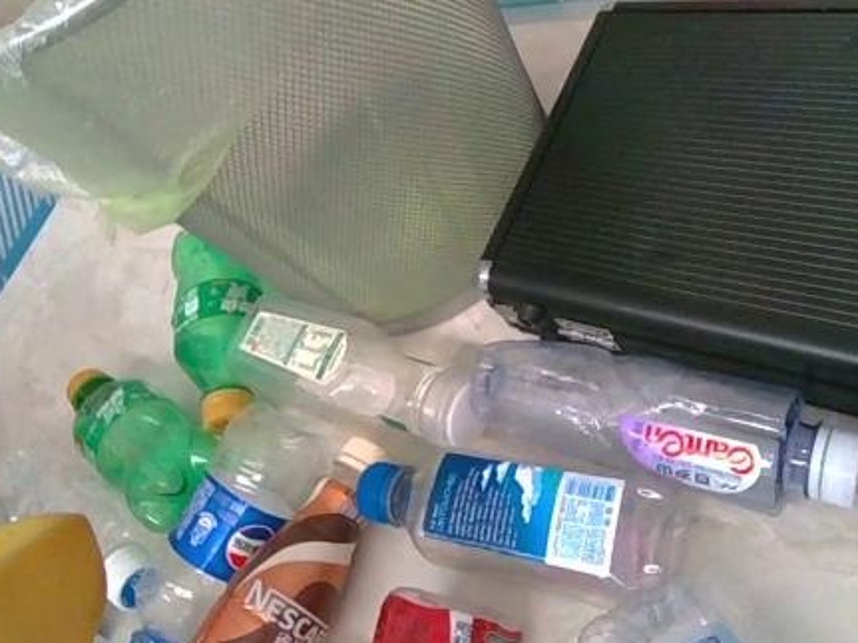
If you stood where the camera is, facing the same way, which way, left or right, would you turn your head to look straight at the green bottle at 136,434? left
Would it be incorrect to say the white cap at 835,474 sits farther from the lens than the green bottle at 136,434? yes
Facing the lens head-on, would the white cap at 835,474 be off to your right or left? left
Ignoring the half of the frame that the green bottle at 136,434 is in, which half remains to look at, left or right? right
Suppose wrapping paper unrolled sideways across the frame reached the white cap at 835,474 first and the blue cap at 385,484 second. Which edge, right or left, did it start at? right
